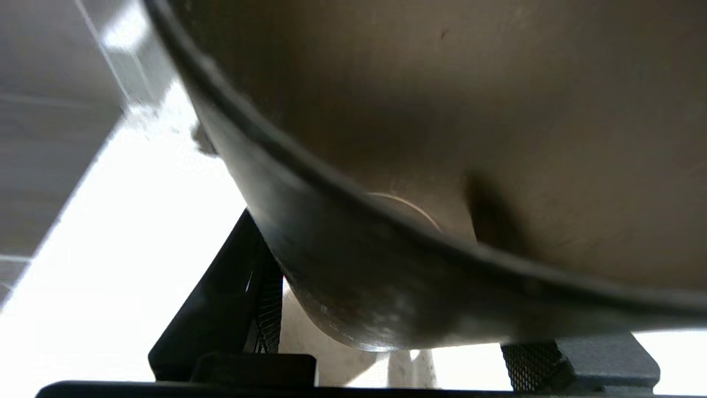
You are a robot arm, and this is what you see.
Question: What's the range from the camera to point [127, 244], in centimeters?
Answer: 17.5 centimeters.

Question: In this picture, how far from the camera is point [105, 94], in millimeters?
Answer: 215 millimeters.

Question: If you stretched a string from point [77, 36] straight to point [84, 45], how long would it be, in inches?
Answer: 0.2 inches.

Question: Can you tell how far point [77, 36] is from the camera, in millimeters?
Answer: 185 millimeters.

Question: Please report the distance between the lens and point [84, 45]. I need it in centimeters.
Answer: 18.9 centimeters.

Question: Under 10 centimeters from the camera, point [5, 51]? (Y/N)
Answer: N.

